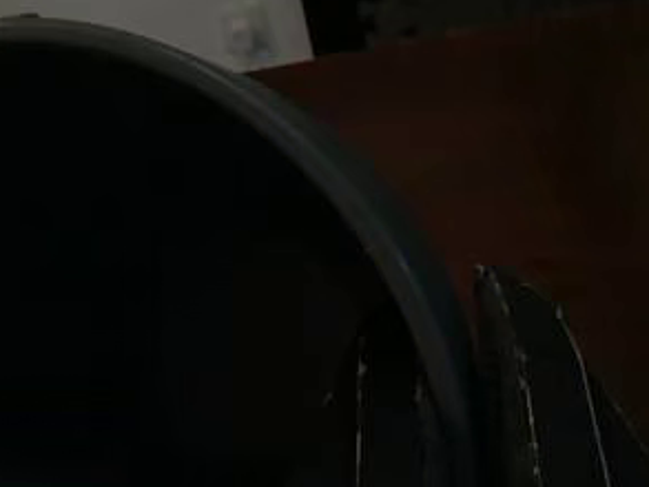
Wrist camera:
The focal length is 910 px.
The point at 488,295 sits 96 millimetres from the camera.
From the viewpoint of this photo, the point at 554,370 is 82 millimetres away.
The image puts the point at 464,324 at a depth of 90 millimetres.
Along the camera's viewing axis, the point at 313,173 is 87 millimetres out.
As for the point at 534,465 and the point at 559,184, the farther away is the point at 559,184.
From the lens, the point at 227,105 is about 87 millimetres away.
